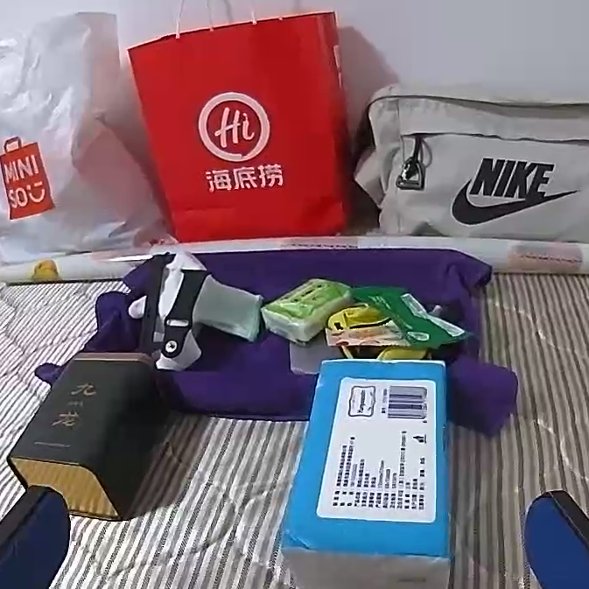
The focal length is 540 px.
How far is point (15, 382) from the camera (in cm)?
51.4
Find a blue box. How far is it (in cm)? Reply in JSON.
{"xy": [367, 506], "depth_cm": 28.0}
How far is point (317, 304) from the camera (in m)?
0.491
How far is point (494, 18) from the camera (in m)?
0.563
